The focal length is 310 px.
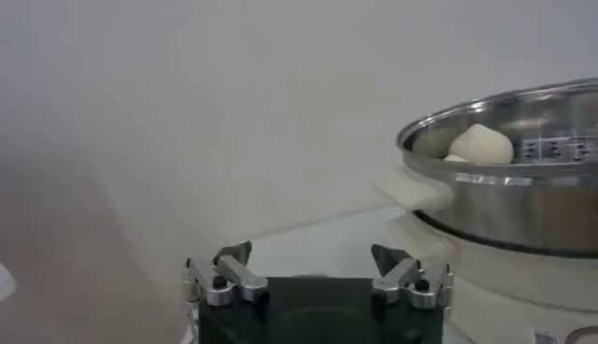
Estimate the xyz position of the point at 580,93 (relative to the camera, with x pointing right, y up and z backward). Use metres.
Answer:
(0.352, 0.097, -0.380)

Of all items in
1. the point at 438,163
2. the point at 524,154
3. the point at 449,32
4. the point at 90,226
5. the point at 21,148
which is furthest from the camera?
the point at 90,226

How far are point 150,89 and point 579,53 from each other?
0.82m

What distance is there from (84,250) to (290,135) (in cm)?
57.5

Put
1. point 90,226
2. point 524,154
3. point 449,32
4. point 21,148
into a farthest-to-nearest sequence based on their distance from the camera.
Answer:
point 90,226 > point 21,148 > point 449,32 > point 524,154

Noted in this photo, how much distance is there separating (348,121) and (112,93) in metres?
0.47

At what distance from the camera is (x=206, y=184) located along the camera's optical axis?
679mm

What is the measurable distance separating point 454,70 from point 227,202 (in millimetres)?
539

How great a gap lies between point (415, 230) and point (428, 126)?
0.16m

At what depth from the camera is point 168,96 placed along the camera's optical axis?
61.4cm

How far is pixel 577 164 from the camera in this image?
0.638 ft

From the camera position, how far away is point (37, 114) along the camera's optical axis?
62.4 cm

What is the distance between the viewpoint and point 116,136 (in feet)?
2.10

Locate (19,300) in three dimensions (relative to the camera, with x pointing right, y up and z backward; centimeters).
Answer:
(-71.8, -33.2, -79.4)

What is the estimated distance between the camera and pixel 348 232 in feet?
2.08

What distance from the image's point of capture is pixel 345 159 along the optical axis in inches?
25.82

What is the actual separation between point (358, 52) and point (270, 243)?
0.43 meters

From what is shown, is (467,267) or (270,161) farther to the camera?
(270,161)

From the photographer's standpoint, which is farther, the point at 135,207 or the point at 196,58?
the point at 135,207

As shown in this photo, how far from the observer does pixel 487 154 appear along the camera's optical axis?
15.14 inches

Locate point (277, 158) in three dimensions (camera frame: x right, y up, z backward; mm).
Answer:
(-42, 29, -658)

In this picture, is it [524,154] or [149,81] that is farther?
[149,81]

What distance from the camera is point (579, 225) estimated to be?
20.4cm
